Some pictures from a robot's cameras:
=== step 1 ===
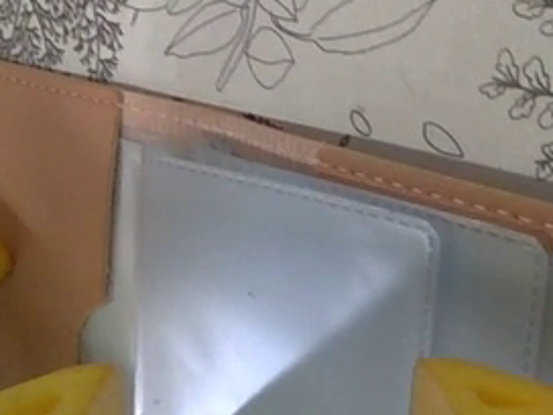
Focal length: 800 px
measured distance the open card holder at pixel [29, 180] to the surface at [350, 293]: 3 inches.
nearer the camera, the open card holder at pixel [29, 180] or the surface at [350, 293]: The surface at [350, 293].
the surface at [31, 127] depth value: 6 inches.
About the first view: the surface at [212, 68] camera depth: 5 inches.
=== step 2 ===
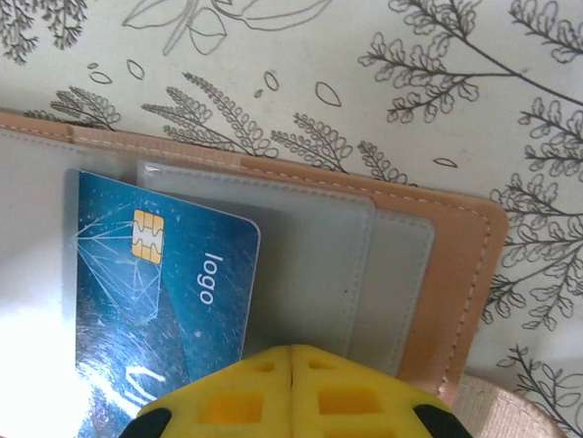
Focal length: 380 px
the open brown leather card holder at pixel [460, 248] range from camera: 3 inches.
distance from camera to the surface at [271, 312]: 4 inches.
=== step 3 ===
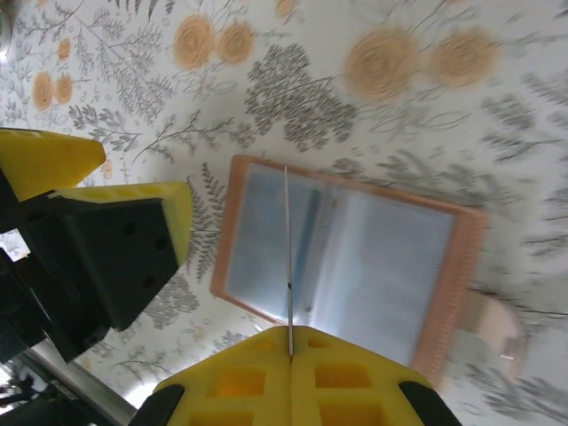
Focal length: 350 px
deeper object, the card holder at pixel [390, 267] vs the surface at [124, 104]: The surface at [124, 104].
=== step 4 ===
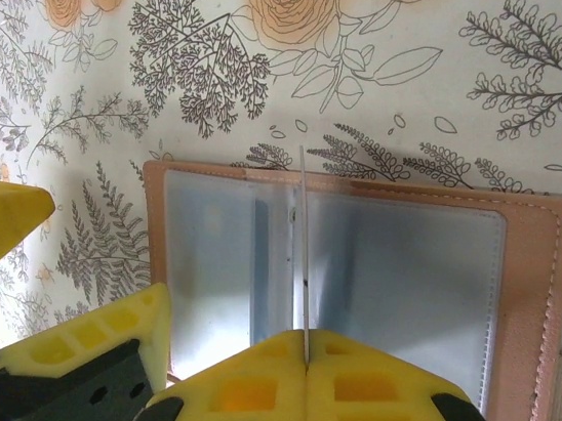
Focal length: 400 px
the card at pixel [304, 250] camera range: 5 inches.
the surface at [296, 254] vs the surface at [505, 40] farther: The surface at [296, 254].
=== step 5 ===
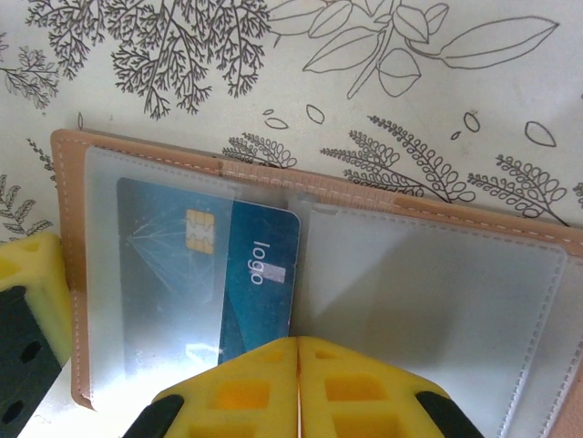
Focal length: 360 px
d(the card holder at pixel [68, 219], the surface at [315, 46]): 4 inches.
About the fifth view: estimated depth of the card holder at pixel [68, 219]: 5 inches.
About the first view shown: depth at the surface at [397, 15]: 5 inches.
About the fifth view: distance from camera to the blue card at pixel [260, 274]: 4 inches.
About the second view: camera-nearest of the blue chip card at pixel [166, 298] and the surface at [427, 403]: The surface at [427, 403].
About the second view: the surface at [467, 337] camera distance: 3 inches.
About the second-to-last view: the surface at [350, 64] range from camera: 5 inches.
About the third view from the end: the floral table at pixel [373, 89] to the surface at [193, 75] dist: 6 inches.
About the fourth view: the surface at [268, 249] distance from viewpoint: 6 inches.
